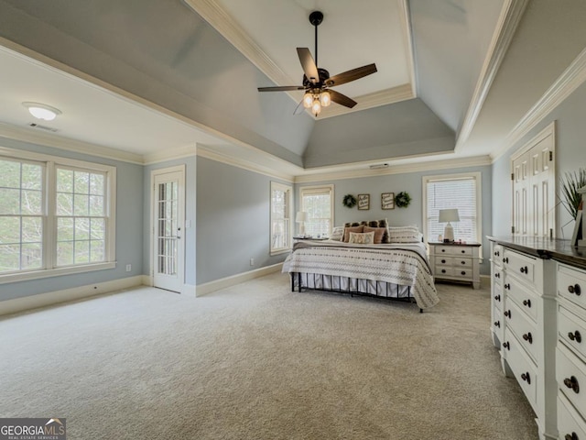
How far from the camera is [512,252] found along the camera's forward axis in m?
1.68

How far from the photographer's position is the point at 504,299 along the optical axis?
1.84 meters

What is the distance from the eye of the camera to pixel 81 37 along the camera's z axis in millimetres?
2168

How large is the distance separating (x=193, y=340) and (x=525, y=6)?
3555mm

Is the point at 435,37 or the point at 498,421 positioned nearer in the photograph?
the point at 498,421

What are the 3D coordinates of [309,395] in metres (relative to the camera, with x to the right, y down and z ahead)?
(0.11, 1.21, 1.71)

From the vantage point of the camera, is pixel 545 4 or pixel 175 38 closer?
pixel 545 4

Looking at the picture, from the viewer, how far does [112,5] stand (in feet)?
6.93

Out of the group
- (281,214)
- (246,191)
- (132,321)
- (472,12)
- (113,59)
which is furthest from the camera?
(281,214)

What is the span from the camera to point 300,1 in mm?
2449

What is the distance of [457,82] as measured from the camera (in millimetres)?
2971

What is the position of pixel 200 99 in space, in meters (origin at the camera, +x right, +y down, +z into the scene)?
(-1.24, -1.60, 3.31)

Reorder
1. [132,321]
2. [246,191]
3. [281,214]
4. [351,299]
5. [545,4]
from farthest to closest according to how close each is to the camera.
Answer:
[281,214], [246,191], [351,299], [132,321], [545,4]

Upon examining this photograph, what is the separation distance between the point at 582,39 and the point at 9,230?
612cm

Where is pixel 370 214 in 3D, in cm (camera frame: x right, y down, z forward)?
(186, -12, 598)

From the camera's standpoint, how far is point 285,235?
21.6 ft

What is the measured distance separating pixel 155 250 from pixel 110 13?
355cm

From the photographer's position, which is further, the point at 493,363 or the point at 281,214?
the point at 281,214

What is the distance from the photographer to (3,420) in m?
1.50

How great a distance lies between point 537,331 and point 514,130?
10.6ft

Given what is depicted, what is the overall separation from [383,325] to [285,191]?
14.4ft

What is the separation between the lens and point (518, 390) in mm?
1730

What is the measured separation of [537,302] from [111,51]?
12.4 feet
